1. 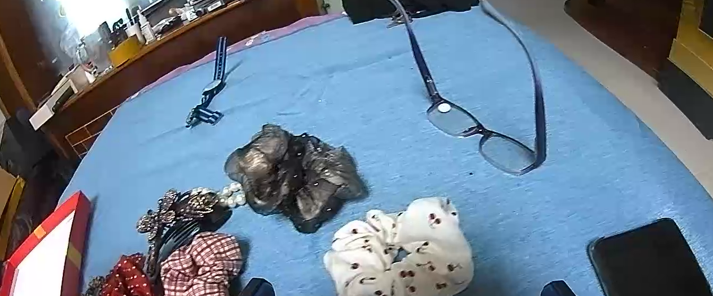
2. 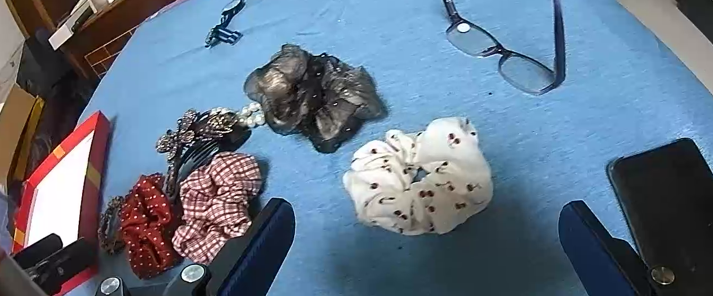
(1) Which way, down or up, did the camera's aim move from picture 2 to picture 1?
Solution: up
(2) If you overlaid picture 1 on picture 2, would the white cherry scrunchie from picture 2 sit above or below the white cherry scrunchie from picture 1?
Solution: above
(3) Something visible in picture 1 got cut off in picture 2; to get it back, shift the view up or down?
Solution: up
